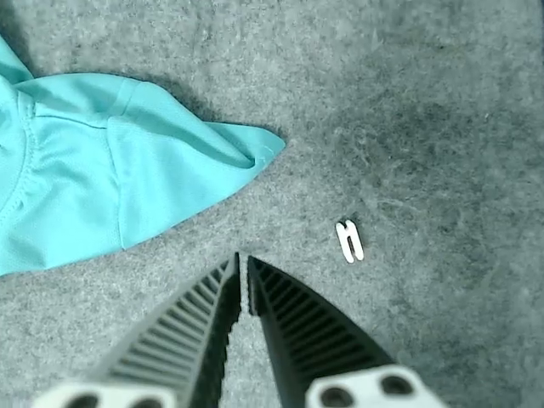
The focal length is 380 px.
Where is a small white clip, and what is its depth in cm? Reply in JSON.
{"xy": [349, 240], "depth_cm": 19.8}
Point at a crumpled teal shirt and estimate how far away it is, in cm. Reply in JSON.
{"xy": [103, 171], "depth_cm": 19.6}
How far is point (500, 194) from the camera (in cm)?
18.9
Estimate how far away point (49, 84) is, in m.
0.20
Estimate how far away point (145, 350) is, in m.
0.09
